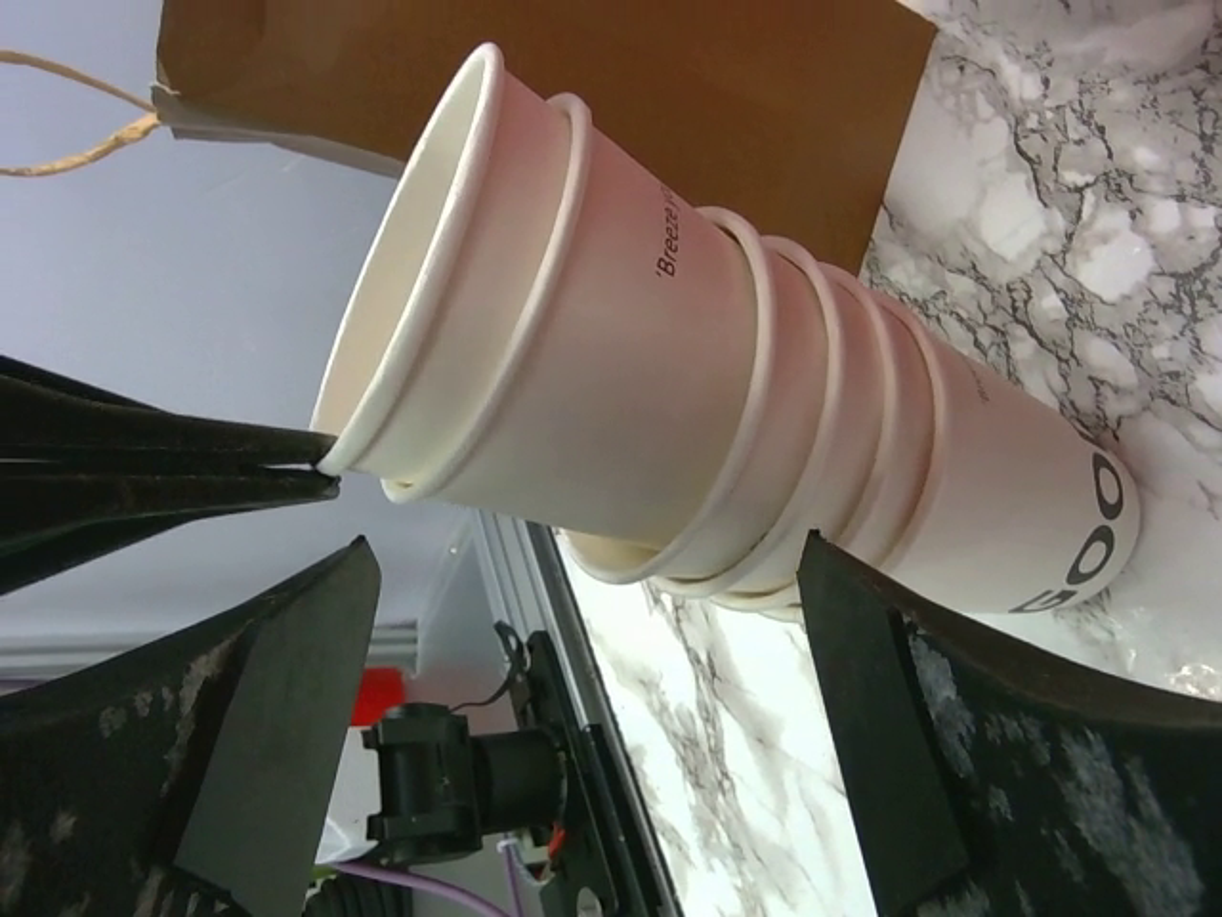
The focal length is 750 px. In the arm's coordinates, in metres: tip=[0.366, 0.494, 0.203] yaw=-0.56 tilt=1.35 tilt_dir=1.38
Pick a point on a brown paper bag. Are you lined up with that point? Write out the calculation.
Brown paper bag: pixel (766, 109)
Going straight down, the gripper lands at: (585, 561)
Gap right in the picture ~ -0.041 m, ignoring height (the point only appears right of the landing spot because of the viewpoint)
Gap up in the picture ~ 0.183 m
Picture right, in the arm's axes = (cos(yaw), sin(yaw)) = (cos(-0.56), sin(-0.56)) = (0.847, -0.531)
Picture up, in the arm's axes = (-sin(yaw), cos(yaw)) = (0.531, 0.847)
Move = gap right * picture right + gap up * picture up = -0.041 * (0.847, -0.531) + 0.183 * (0.531, 0.847) = (0.062, 0.177) m
New position = tip + move = (0.366, 0.494) + (0.062, 0.177) = (0.428, 0.671) m
Distance to move = sqrt(0.062**2 + 0.177**2) = 0.188 m
Lined up (within 0.02 m)? 0.188 >= 0.02, so no
